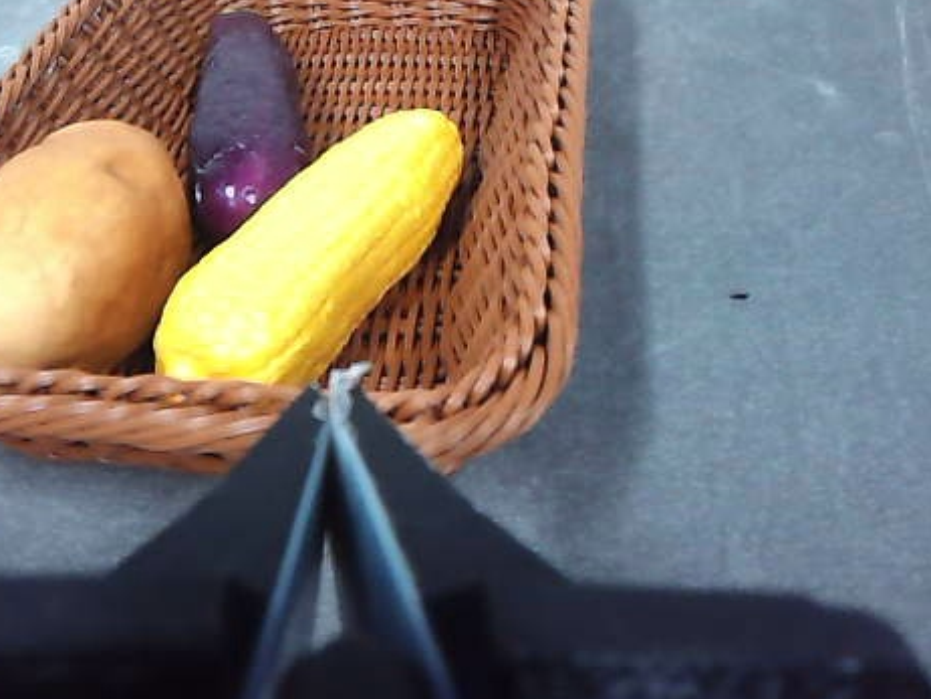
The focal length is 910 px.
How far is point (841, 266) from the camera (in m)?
0.280
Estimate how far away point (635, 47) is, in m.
0.391
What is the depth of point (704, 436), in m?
0.242
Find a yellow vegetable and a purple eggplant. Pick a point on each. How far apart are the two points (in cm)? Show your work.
Yellow vegetable: pixel (271, 307), depth ≈ 22.5 cm
Purple eggplant: pixel (248, 125), depth ≈ 28.8 cm
Difference in the image plane ≈ 5.4 cm
Depth difference = 28.8 − 22.5 = 6.3 cm
Distance = √(difference in the image plane² + depth difference²) = √(5.4² + 6.3²) = 8.3 cm
